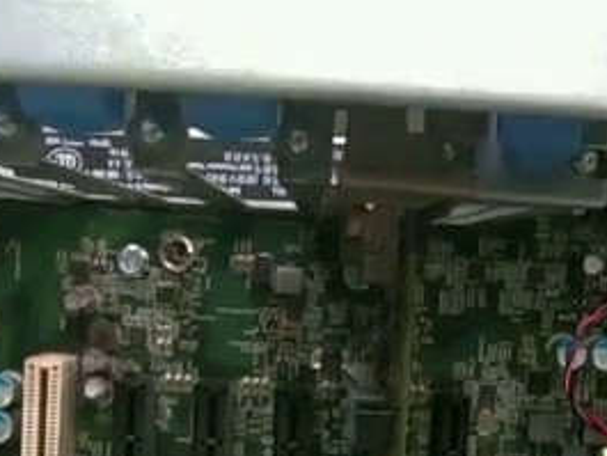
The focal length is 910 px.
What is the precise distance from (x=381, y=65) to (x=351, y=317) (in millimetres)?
156

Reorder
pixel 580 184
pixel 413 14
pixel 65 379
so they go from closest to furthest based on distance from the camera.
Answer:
pixel 413 14 < pixel 580 184 < pixel 65 379

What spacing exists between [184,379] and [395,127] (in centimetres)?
13.2

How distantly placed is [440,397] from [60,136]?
136 mm

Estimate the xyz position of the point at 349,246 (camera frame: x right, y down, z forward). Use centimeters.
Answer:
(1.2, 0.5, 23.6)

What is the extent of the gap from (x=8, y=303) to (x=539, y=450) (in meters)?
0.145

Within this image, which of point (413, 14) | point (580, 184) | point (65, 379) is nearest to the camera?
point (413, 14)

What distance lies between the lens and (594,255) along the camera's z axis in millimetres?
226

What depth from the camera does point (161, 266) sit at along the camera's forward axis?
24.0cm

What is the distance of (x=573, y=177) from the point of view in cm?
12.7

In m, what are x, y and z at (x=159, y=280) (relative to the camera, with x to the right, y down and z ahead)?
(-0.037, 0.014, 0.240)

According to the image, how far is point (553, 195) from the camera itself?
12.7cm

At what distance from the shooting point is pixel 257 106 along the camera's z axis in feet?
0.393

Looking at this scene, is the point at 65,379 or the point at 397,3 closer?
the point at 397,3

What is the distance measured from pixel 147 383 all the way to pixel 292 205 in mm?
63

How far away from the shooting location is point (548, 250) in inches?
9.31

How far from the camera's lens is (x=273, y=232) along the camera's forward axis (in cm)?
23.9

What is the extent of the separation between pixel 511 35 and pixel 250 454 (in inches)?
6.79

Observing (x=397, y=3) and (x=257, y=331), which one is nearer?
(x=397, y=3)

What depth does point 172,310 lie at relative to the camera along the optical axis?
0.786ft

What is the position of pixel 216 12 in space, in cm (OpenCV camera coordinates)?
(-0.8, -2.0, 8.8)

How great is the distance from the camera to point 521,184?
0.127m

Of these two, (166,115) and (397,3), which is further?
(166,115)
